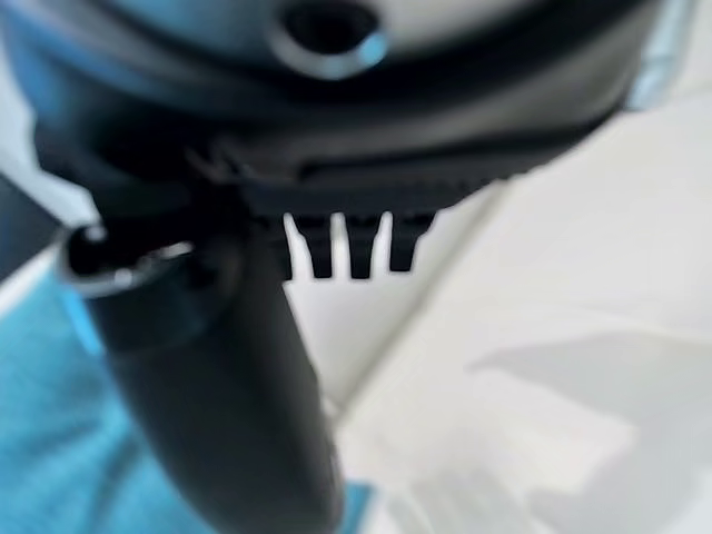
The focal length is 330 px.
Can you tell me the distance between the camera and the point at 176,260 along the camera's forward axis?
62mm

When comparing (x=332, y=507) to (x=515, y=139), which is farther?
(x=332, y=507)

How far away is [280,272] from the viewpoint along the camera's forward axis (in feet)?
0.29

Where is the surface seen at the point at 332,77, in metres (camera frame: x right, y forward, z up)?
(-0.003, 0.046, 0.027)

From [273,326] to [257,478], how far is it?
1.82 inches

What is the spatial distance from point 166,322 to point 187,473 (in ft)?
0.16

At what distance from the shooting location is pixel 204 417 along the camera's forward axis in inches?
3.02

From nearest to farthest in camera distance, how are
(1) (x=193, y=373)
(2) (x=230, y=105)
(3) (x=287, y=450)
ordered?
(2) (x=230, y=105) < (1) (x=193, y=373) < (3) (x=287, y=450)

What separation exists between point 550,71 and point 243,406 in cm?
8.6

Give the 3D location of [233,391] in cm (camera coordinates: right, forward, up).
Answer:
(-2.7, 7.6, -2.5)

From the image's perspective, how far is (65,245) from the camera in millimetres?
65

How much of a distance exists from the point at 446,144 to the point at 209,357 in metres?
0.06

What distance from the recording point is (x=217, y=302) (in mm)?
68

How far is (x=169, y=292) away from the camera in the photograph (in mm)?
62

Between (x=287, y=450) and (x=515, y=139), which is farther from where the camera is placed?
(x=287, y=450)

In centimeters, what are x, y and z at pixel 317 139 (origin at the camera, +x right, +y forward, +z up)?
(-0.6, 5.3, 2.2)

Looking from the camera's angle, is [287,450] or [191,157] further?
[287,450]

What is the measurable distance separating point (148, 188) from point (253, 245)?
0.075ft

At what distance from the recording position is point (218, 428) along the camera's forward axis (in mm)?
80

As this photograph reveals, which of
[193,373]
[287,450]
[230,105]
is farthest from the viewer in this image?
[287,450]

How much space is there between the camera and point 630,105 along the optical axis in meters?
0.42

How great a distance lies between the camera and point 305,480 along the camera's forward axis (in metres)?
0.10

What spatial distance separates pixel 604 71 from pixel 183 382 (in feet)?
0.30
